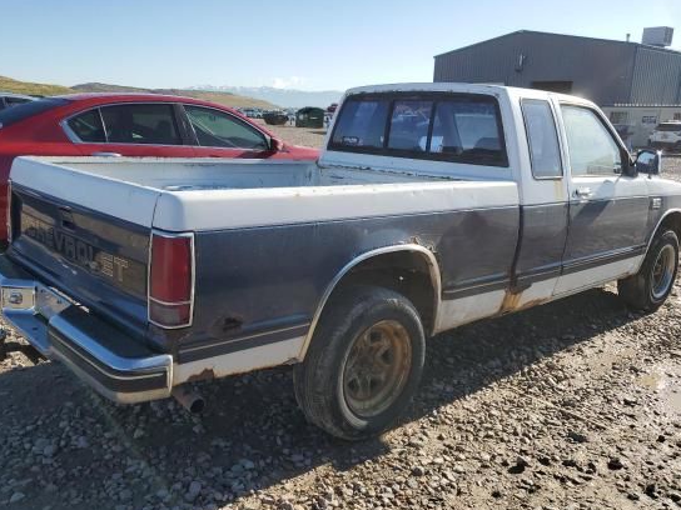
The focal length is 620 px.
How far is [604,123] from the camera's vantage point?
197 inches

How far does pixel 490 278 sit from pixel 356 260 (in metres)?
1.20

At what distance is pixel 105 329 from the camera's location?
2.64 m

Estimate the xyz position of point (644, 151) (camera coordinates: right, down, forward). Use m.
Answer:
(2.58, -0.88, 5.28)

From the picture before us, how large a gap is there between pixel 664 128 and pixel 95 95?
2876 cm

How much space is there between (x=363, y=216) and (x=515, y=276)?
1480mm

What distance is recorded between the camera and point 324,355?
2.98m

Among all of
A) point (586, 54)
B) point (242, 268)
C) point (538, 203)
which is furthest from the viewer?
point (586, 54)

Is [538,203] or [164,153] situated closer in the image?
[538,203]

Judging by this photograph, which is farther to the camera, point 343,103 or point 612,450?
point 343,103

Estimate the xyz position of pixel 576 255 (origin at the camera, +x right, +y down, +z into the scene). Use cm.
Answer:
(173, 1, 454)

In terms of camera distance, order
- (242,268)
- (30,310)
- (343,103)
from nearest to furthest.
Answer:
(242,268), (30,310), (343,103)

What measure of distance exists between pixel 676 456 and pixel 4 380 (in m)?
3.95

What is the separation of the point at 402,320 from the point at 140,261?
1.42 meters

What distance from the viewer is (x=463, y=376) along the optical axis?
13.9 feet

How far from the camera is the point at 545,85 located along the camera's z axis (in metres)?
40.2

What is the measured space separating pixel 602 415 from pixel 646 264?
241cm

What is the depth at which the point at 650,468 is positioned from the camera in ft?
10.8

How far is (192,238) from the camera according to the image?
7.77 feet

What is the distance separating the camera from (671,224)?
19.6ft

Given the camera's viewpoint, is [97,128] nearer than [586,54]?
Yes

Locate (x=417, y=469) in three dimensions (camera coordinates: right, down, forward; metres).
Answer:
(0.39, 1.09, 3.12)

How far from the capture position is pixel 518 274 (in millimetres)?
4011
